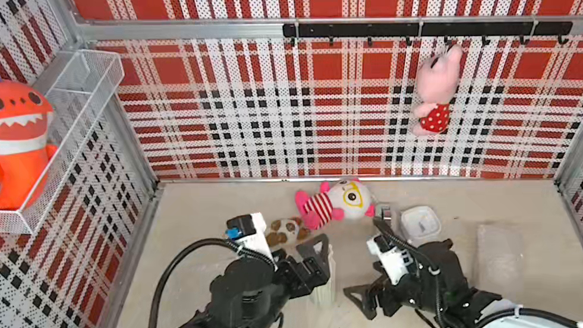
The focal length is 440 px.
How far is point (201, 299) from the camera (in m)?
0.517
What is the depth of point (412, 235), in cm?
107.6
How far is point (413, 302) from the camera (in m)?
0.751
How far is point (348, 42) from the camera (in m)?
0.969
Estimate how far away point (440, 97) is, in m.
0.953
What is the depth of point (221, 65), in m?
1.004
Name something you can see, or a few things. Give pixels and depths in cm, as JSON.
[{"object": "pink pig plush toy", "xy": [438, 78], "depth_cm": 92.6}]
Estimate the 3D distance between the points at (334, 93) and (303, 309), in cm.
52.6
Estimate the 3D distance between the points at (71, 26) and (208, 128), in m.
0.363
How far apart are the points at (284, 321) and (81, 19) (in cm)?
77.2
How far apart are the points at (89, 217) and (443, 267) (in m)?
0.802
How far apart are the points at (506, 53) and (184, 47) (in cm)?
72.4
